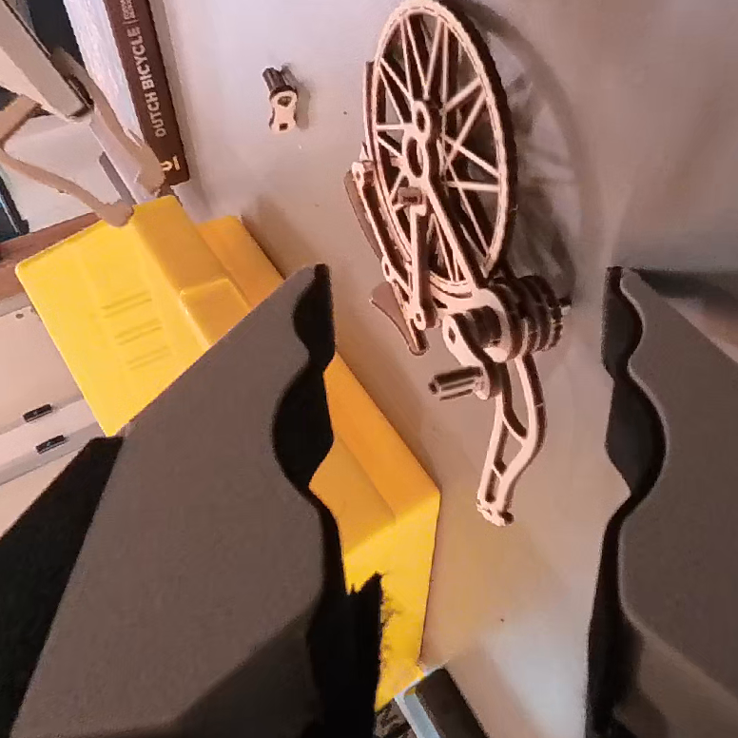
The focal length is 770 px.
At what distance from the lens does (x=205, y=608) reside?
7.5 cm

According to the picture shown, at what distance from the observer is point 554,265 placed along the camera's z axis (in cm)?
16.7

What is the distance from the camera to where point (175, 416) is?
0.100 metres

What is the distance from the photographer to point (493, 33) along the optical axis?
151mm
